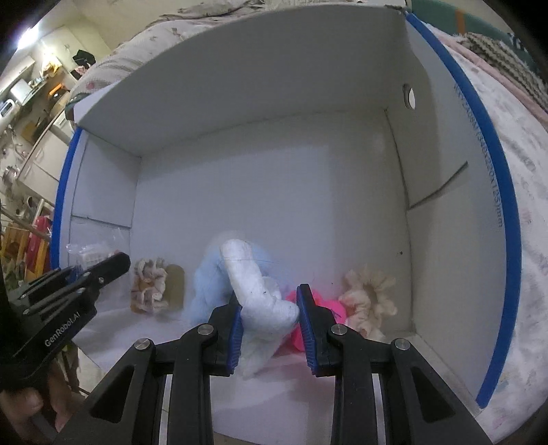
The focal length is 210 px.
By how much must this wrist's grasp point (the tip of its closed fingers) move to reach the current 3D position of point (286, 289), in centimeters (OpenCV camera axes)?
(1.0, 0.7, 4.5)

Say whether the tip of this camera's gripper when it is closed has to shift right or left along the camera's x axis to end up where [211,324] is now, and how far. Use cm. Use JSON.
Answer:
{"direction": "left", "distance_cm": 2.7}

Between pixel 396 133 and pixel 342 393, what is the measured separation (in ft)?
0.67

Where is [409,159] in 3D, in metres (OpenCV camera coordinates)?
(0.115, -0.066, 0.142)

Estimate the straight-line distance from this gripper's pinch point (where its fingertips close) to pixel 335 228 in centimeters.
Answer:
8.0

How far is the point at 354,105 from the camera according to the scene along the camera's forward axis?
16.8 cm

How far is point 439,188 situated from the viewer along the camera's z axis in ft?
0.34

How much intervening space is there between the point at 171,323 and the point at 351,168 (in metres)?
0.24

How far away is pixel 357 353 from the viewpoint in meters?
0.06

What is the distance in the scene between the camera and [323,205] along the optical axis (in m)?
0.18

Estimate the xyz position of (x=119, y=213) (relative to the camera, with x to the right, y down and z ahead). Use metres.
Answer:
(-0.201, -0.032, 0.223)

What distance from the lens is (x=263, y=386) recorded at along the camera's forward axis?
0.322ft

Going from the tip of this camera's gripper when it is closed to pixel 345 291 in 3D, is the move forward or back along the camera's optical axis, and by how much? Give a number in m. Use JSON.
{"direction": "forward", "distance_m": 0.033}

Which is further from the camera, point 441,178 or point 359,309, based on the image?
point 359,309

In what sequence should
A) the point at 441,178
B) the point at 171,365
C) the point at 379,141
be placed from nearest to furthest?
the point at 171,365 < the point at 441,178 < the point at 379,141

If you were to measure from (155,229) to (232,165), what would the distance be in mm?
122

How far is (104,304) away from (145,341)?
20.6cm

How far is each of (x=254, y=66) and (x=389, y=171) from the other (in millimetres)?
146

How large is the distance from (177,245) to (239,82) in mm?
175

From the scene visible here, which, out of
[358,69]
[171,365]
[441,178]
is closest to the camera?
[171,365]

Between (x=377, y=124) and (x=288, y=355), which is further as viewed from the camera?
(x=377, y=124)

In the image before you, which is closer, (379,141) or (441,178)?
(441,178)

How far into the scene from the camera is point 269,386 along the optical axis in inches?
3.86

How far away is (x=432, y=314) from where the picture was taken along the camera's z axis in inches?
4.38

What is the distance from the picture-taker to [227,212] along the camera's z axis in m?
0.20

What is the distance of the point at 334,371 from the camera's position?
0.06 meters

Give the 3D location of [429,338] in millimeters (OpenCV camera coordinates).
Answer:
(115, 74, 109)
